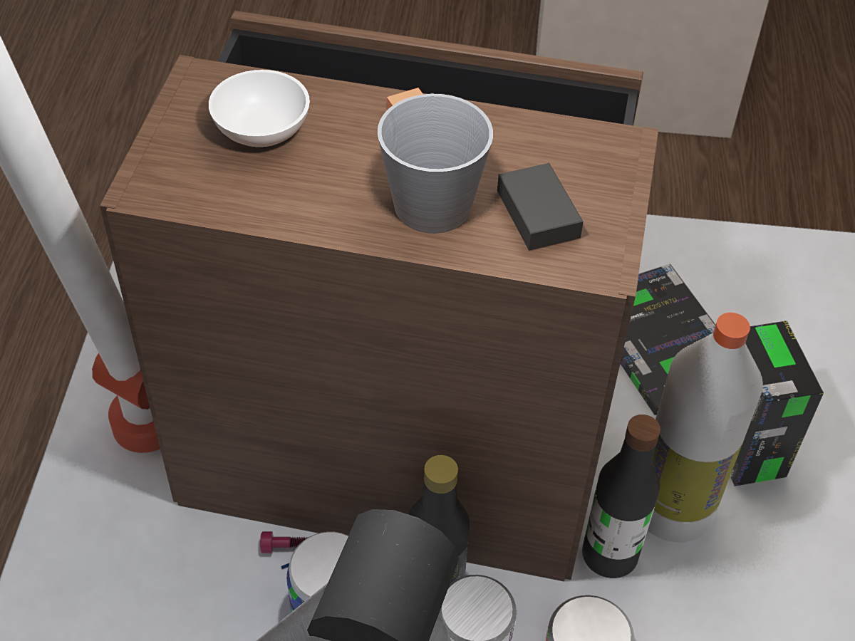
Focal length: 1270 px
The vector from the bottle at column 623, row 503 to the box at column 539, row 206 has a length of thirty-five centimetres.
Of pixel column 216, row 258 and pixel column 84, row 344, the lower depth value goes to pixel column 216, row 258.
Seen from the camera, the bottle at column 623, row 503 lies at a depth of one hundred twenty-one centimetres.
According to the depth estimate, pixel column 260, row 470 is one hundred twenty-seven centimetres from the camera.
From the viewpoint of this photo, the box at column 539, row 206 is one hundred centimetres away.
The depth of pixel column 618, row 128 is one hundred ten centimetres.
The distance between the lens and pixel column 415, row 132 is one hundred one centimetres.
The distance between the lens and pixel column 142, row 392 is one hundred thirty-two centimetres.
